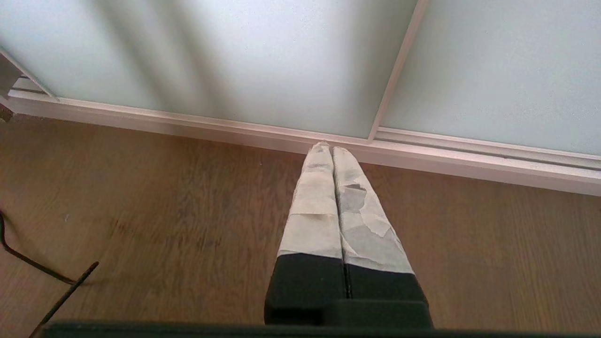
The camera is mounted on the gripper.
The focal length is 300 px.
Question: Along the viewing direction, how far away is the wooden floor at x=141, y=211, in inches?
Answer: Close to 29.9 in.

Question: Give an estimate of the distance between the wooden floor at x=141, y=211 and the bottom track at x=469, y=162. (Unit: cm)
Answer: Approximately 83.9 cm.

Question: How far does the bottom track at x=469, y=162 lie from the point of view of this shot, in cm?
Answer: Roughly 74.8 cm.

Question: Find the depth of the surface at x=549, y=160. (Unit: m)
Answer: Roughly 0.716 m.

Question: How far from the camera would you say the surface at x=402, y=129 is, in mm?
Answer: I'd estimate 688 mm.

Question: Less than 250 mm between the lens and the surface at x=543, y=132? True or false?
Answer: False.

